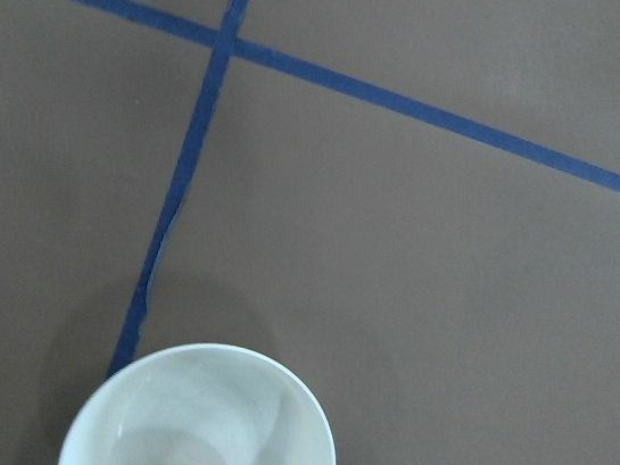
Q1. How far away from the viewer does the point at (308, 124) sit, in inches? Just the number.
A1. 10.9

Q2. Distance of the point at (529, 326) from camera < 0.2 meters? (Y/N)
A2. N

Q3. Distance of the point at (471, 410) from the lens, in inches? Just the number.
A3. 11.7

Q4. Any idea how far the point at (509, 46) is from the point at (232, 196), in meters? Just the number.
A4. 0.175

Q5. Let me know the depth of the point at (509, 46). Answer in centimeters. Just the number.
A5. 29.4

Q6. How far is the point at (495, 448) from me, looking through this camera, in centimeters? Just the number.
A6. 29.9

